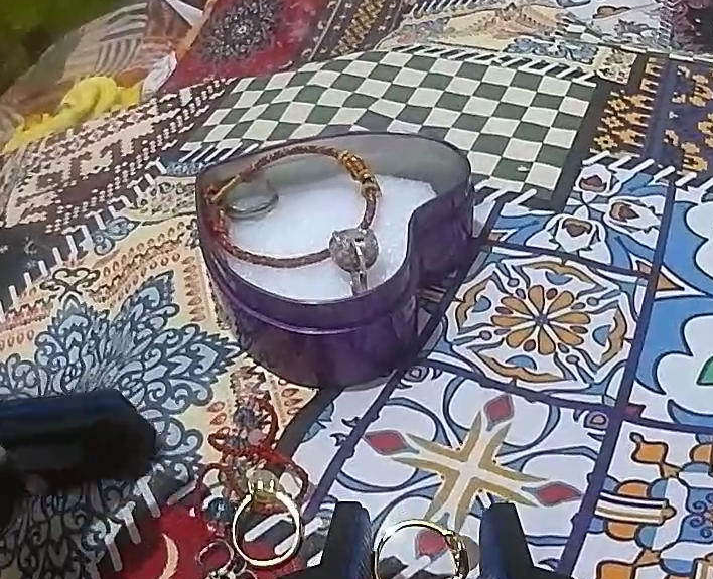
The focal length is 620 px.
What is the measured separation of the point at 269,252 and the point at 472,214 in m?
0.074

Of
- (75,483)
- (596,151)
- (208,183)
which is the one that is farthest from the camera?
(596,151)

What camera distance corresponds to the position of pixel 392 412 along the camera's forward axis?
0.176 metres

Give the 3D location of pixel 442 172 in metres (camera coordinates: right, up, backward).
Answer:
(0.031, 0.043, -0.225)

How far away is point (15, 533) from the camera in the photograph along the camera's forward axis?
0.172 m

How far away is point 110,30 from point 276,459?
1.177 m

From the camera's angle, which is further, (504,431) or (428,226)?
(428,226)

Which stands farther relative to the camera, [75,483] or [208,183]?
[208,183]

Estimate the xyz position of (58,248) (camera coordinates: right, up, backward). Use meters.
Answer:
(-0.147, 0.024, -0.283)

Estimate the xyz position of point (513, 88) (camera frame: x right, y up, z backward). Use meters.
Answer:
(0.078, 0.106, -0.304)

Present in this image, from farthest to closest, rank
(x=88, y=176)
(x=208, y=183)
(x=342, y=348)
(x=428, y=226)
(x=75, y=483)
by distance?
(x=88, y=176) > (x=208, y=183) > (x=428, y=226) > (x=342, y=348) > (x=75, y=483)

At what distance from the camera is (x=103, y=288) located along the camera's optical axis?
0.262 m

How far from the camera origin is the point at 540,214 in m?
0.240

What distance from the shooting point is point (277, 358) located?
190mm

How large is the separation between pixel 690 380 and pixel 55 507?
20.3 cm

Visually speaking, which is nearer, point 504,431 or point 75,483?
point 75,483

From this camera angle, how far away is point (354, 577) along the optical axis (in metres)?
0.090

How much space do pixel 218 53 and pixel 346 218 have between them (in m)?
0.510

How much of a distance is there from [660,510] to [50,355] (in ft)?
0.759

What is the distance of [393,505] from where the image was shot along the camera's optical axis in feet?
0.494

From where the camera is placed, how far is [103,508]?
0.171 m

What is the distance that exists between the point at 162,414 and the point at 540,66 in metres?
0.255

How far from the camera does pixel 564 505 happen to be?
14.0 centimetres
